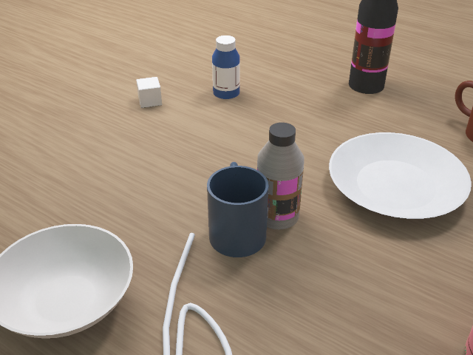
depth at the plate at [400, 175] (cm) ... 79.6
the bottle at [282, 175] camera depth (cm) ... 66.7
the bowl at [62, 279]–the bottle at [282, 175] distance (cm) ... 27.3
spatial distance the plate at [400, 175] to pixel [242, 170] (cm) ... 24.2
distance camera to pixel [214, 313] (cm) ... 62.1
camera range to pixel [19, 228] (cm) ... 72.2
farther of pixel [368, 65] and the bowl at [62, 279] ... pixel [368, 65]
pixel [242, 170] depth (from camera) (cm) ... 68.6
